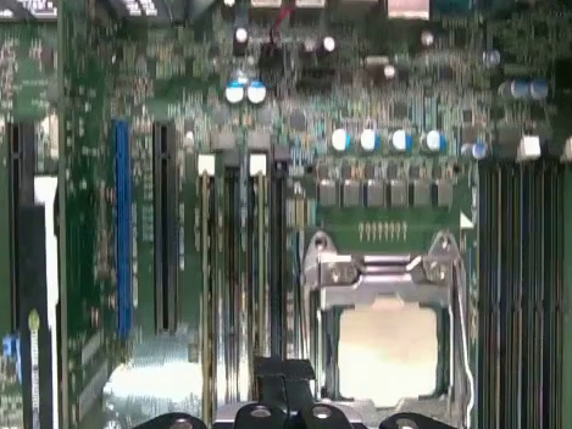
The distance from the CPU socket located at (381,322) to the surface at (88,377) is 0.121m.
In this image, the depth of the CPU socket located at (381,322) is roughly 0.214m.
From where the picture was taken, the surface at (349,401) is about 0.214m away.
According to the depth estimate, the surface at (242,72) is 0.208m from the camera.
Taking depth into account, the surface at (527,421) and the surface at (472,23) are 0.181m apart.
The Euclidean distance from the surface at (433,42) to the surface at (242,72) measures 0.087m.
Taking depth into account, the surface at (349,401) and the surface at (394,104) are 0.131m apart.
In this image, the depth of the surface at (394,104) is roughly 0.216m.
